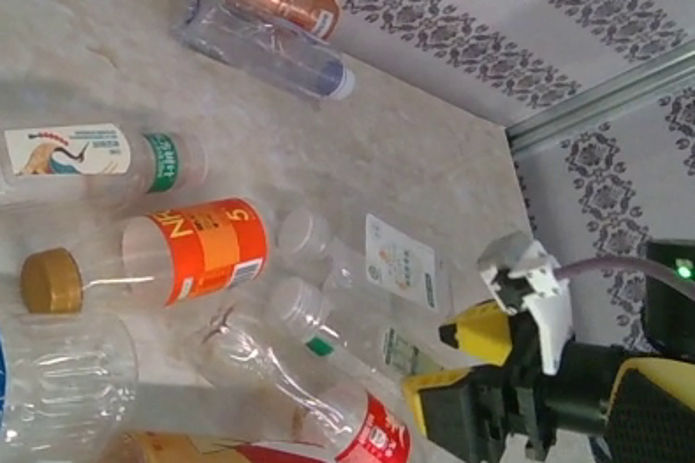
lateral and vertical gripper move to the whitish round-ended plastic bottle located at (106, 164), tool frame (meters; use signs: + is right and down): (-0.093, 0.120)
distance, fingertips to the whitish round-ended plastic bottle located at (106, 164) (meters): 0.323
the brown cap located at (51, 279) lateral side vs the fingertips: left
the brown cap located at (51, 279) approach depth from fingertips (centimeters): 23.0
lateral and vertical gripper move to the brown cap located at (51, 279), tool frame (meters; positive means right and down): (-0.115, 0.160)
